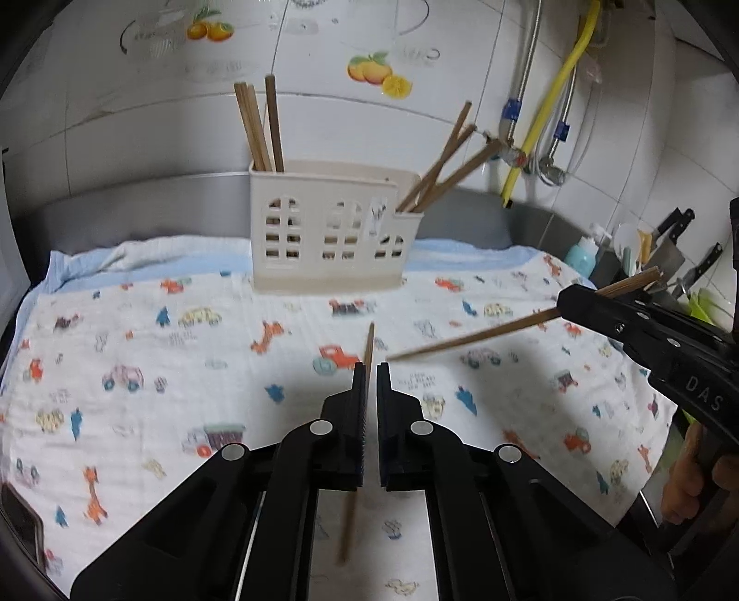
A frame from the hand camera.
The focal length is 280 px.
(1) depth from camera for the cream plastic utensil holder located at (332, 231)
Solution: 28.9 centimeters.
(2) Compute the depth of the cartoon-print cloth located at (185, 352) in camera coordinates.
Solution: 22.6 centimeters.
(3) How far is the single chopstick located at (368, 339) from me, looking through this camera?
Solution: 28.9 centimeters.
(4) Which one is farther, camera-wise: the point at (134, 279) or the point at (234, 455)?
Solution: The point at (134, 279).
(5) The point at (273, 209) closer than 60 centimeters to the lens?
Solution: Yes.
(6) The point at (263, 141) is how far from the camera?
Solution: 24.9 centimeters.
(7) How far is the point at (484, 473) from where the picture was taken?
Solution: 6.4 centimeters.
